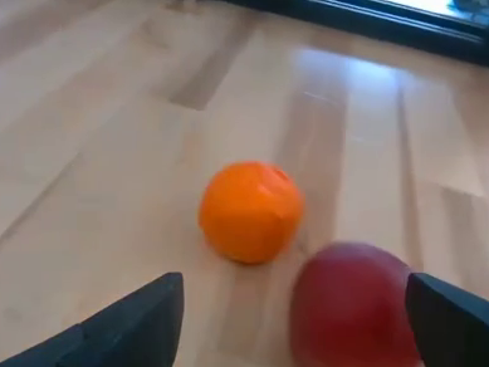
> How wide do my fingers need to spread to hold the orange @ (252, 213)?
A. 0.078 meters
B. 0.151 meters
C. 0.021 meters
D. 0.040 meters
D. 0.040 meters
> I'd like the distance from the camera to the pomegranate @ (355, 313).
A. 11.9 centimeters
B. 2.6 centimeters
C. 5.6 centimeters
A. 11.9 centimeters
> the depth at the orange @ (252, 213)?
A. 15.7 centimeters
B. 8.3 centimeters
A. 15.7 centimeters
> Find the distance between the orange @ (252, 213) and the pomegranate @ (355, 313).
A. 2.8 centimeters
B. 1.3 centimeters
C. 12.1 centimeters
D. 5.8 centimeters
D. 5.8 centimeters
